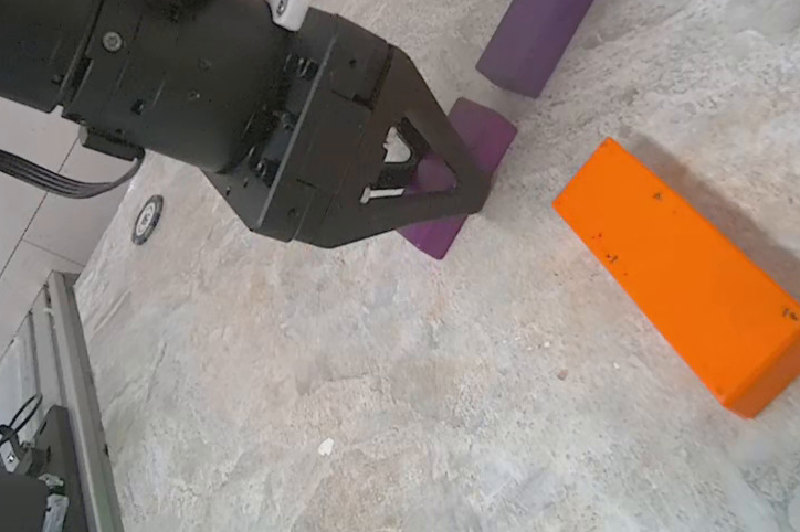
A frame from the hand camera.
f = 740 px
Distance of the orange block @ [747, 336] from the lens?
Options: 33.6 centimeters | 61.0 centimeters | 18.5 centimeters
18.5 centimeters
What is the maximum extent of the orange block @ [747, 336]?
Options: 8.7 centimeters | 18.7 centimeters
8.7 centimeters
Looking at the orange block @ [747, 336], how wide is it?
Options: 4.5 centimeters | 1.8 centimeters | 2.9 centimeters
2.9 centimeters
